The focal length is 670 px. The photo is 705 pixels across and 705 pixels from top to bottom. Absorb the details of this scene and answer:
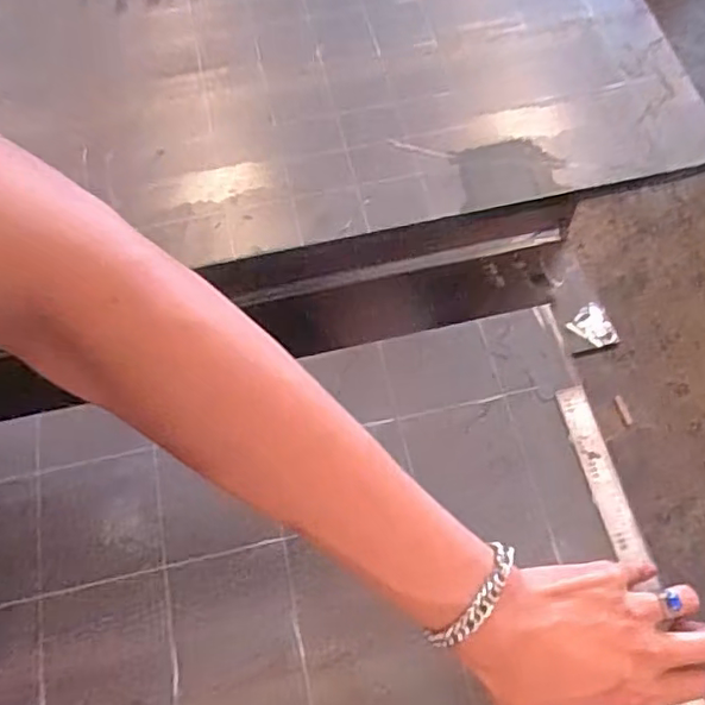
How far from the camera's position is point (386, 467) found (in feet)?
0.954

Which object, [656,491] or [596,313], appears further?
[656,491]

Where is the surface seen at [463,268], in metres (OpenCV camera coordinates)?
(0.168, -0.127, 1.013)

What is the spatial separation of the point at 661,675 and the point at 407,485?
18.2cm

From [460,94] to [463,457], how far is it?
38.2 cm

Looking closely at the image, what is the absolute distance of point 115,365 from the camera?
23.9cm

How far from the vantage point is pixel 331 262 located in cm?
65.2

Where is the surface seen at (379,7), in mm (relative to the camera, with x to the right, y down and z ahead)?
(30, -371, 733)

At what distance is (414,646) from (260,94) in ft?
1.702

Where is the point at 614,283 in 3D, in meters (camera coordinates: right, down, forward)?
(0.587, -0.154, 1.483)

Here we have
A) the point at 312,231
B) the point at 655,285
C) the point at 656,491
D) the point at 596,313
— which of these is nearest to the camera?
the point at 312,231

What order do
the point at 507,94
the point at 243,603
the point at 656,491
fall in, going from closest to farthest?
the point at 243,603
the point at 507,94
the point at 656,491

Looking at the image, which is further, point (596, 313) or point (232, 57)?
point (596, 313)

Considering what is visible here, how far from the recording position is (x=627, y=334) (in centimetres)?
140.9

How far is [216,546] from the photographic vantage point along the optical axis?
45.3 cm

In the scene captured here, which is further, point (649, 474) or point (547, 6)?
point (649, 474)

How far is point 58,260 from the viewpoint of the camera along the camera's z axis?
21.9 cm

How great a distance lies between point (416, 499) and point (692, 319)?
130.9 centimetres

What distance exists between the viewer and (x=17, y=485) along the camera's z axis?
483mm

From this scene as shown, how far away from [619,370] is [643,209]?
40.2cm

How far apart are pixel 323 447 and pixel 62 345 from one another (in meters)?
0.103

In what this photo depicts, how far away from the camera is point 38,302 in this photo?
22.3cm

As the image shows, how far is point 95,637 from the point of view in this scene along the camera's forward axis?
43.6 cm
